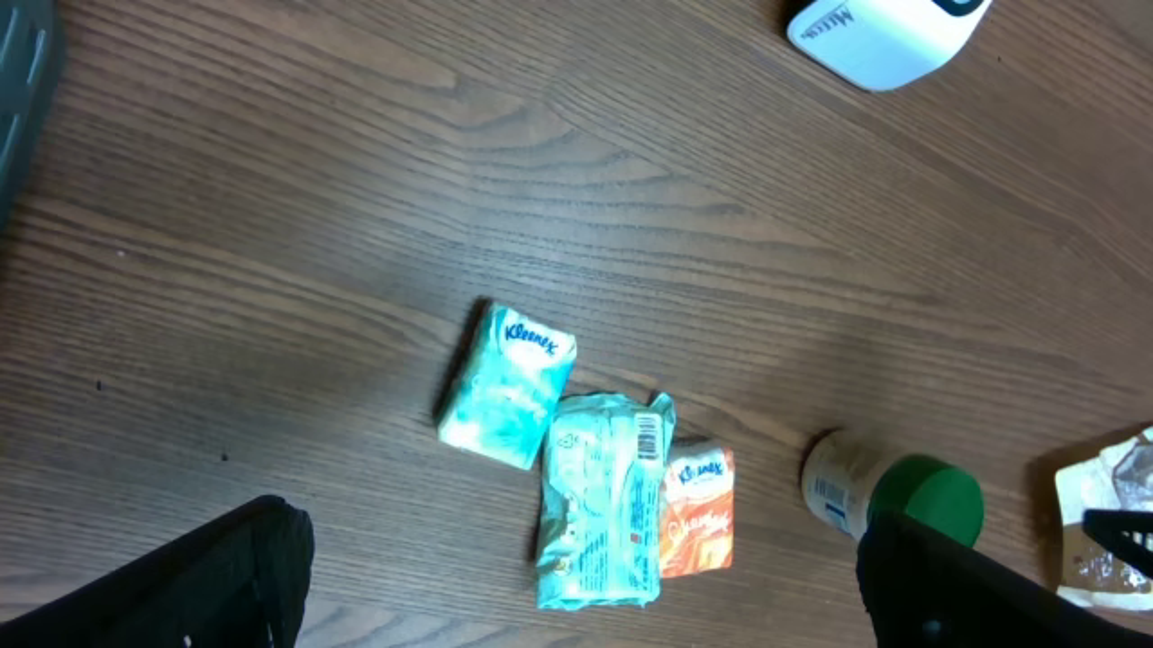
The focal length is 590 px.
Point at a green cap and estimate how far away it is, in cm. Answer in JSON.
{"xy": [926, 488], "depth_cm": 32.4}
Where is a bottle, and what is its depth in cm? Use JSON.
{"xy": [867, 477], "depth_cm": 35.2}
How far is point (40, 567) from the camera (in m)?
0.263
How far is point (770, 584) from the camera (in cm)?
40.4
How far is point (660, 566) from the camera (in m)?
0.338
